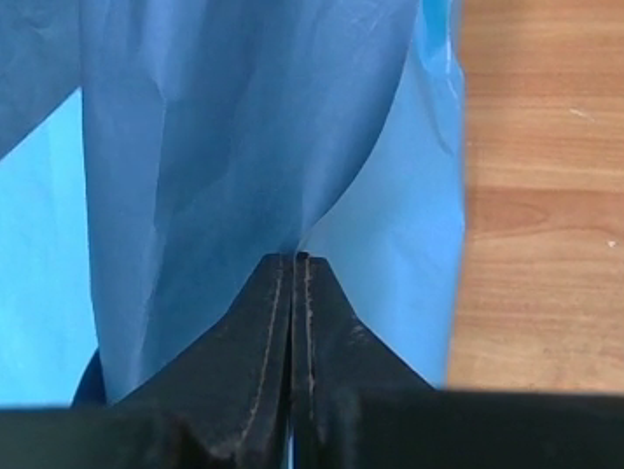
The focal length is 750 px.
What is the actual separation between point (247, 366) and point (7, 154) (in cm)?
18.6

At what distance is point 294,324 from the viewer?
10.7 cm

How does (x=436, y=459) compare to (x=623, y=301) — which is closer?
(x=436, y=459)

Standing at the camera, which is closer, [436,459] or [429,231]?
[436,459]

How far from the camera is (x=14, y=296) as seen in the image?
24.2 centimetres

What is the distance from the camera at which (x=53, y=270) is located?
240 millimetres

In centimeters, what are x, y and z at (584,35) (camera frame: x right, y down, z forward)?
(8.4, -6.1, 22.9)

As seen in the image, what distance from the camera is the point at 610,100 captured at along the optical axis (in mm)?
226

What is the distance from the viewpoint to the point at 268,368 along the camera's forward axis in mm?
91

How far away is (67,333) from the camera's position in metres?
0.24

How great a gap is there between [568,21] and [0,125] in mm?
188

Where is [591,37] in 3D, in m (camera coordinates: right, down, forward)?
(0.086, -0.061, 0.229)

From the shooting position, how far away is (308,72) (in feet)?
0.46

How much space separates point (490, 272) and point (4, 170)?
160 mm

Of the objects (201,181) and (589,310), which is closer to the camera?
(201,181)

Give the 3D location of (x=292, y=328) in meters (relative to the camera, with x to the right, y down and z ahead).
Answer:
(-0.003, 0.013, 0.105)

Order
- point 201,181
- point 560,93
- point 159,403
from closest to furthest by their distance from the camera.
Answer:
1. point 159,403
2. point 201,181
3. point 560,93

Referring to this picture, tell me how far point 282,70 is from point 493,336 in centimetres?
12.0

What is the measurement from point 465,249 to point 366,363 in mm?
142

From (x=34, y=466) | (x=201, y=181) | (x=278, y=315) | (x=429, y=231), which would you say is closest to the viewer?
(x=34, y=466)

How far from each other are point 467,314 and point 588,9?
0.10m

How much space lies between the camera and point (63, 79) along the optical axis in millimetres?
248

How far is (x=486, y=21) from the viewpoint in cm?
23.3
